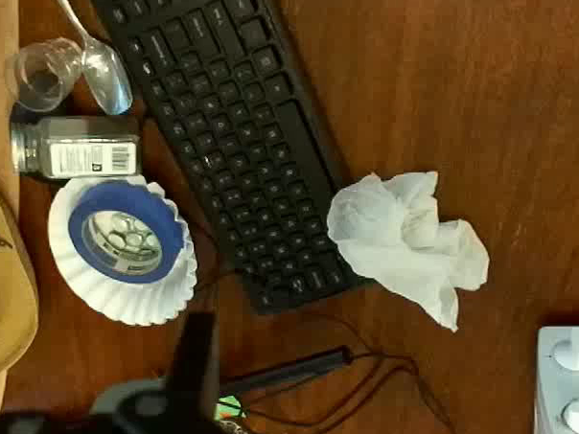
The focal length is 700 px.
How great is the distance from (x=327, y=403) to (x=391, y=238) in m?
0.257

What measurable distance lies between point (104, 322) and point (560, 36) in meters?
0.538

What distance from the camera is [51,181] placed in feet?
2.226

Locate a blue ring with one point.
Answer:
[122, 196]

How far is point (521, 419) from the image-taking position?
749 millimetres

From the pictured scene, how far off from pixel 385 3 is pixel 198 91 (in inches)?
6.52

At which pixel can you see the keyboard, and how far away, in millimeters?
[227,118], 605 millimeters

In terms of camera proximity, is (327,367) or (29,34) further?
(327,367)

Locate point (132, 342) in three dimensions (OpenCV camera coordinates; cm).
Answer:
(-17.9, 14.4, 79.0)

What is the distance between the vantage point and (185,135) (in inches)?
24.24

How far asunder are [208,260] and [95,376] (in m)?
0.244

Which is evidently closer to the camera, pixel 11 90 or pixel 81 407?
pixel 11 90

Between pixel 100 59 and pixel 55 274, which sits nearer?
pixel 100 59

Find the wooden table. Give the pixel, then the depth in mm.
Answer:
(515,41), 554 mm

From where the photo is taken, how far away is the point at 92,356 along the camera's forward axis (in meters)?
0.814

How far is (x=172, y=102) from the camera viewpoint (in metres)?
0.603

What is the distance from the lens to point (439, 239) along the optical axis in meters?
0.629

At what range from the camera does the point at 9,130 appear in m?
0.668

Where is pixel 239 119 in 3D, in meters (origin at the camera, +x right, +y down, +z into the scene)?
(-0.043, -0.083, 0.603)

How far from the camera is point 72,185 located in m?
0.662

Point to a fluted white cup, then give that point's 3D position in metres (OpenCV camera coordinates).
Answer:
(112, 304), at (-0.181, 0.089, 0.709)
